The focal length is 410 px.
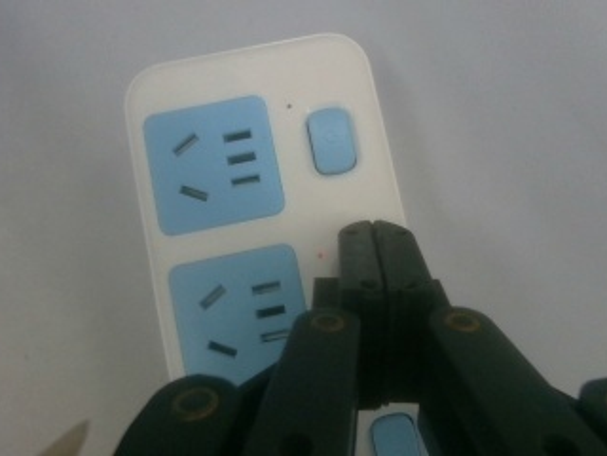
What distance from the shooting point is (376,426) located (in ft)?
0.345

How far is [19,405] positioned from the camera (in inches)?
5.55

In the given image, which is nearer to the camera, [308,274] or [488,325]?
[488,325]

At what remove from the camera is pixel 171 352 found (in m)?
0.111

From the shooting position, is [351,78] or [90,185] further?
[90,185]

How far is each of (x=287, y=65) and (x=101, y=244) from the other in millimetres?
86

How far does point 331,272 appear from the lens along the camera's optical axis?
4.26 inches

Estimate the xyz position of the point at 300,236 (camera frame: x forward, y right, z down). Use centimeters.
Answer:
(11.1, 0.0, 0.2)

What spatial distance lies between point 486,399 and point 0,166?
16.4 cm

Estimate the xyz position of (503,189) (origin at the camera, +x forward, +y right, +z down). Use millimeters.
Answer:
(138, 70, -14)

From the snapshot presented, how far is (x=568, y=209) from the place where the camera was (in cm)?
13.7

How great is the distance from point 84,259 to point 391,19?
0.135 m

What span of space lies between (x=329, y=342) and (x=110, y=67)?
0.431 feet

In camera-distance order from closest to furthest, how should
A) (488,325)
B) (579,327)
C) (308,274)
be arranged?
(488,325) < (308,274) < (579,327)

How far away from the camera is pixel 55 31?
0.492 ft

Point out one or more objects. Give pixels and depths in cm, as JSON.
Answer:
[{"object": "strip", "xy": [219, 94], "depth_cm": 11.6}, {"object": "end switch", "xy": [332, 141], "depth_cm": 11.1}]

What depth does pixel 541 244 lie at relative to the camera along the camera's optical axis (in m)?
0.136

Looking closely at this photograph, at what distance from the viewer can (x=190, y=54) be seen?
14.7 cm
